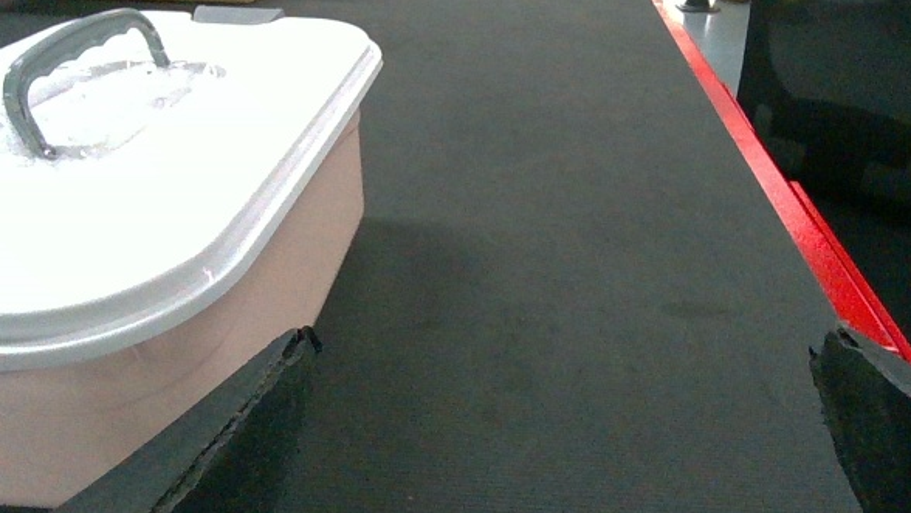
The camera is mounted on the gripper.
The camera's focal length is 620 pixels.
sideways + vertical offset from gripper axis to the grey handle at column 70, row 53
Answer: left: 24.3 cm, down: 2.3 cm
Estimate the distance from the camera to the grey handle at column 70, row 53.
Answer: 32.6 cm
